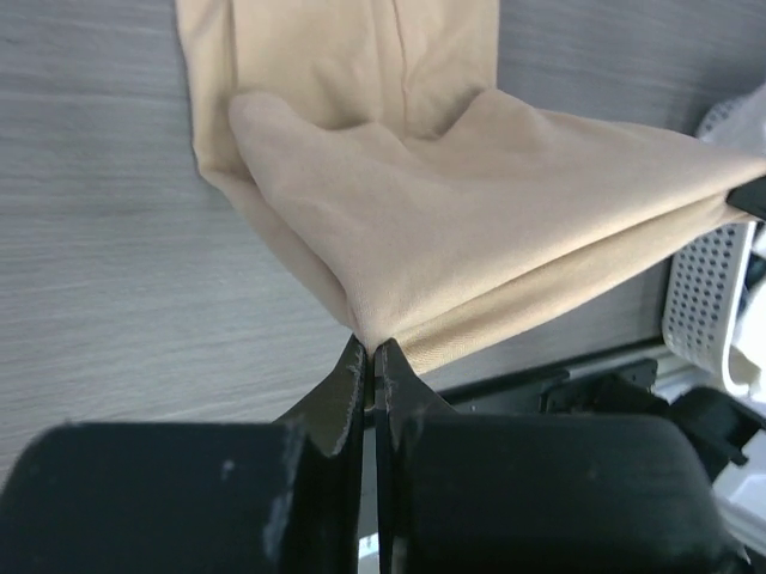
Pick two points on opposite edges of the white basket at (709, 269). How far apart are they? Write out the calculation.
Real size ≈ 8.2 cm
Edges: (665, 305), (737, 308)
Size in pixels = √((737 − 665)² + (308 − 305)²) = 72 px
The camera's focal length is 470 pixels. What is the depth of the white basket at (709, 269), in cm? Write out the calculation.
Depth = focal length × real size / size in pixels = 470 × 8.2 / 72 = 53.5 cm
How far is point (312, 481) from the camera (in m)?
0.041
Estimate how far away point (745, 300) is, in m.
0.494
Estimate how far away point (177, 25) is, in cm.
26.1
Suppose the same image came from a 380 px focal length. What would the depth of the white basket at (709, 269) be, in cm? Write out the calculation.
Depth = focal length × real size / size in pixels = 380 × 8.2 / 72 = 43.3 cm
